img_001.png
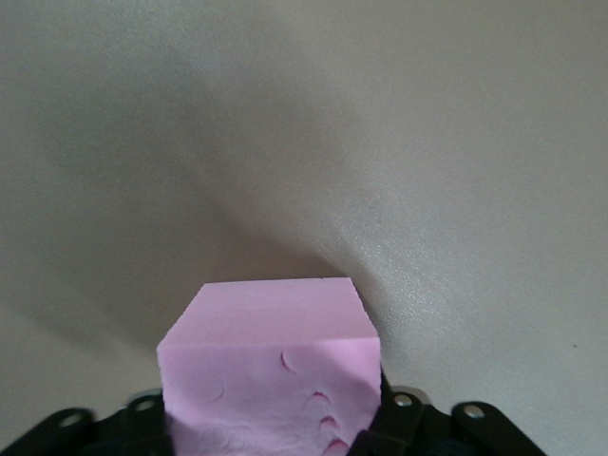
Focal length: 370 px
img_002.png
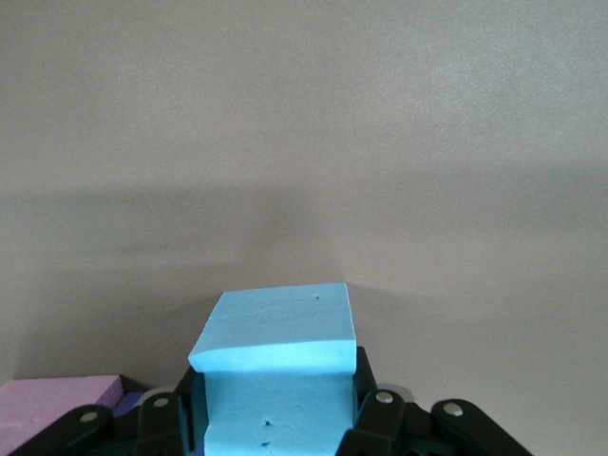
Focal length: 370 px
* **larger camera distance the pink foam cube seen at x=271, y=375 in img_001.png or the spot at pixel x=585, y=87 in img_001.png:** the spot at pixel x=585, y=87 in img_001.png
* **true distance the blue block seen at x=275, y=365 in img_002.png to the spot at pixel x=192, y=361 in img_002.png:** 2.9 cm
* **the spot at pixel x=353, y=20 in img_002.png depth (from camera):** 15.5 cm
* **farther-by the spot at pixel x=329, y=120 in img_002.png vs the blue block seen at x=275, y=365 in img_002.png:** 3.7 cm
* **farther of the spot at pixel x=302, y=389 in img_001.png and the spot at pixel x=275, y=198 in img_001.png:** the spot at pixel x=275, y=198 in img_001.png
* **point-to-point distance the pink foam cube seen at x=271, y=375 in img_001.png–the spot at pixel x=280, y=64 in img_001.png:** 11.3 cm
